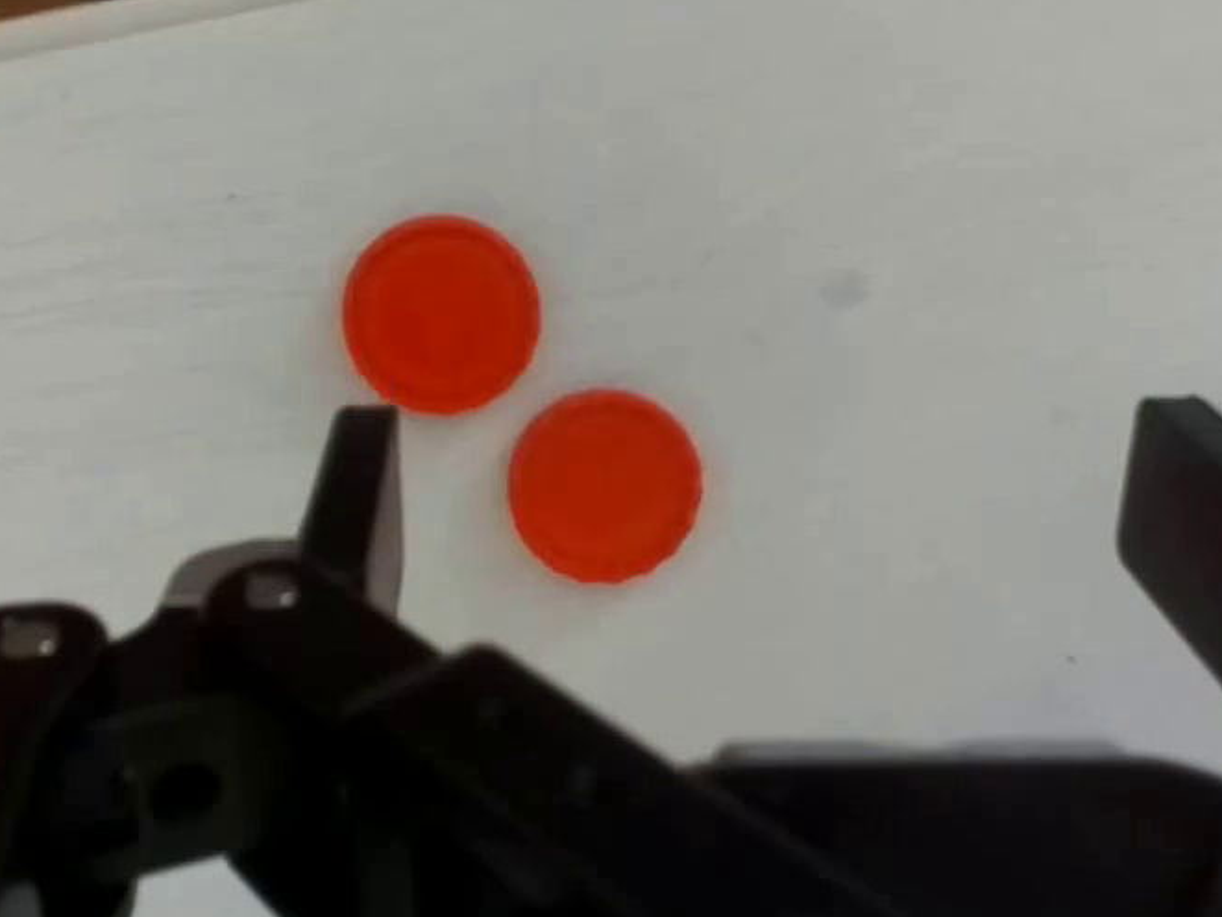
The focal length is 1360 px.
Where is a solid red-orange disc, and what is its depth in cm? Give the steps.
Pixel: (603, 463)
Opposite edges: (509, 487), (701, 487)
Span in pixels = 701 - 509 = 192 px
Real span ≈ 3.1 cm
Depth = focal length * real span / span in pixels = 1360 * 3.1 / 192 = 22.0 cm
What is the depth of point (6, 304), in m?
0.21
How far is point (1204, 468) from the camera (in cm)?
14.2
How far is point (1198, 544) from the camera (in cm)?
14.3
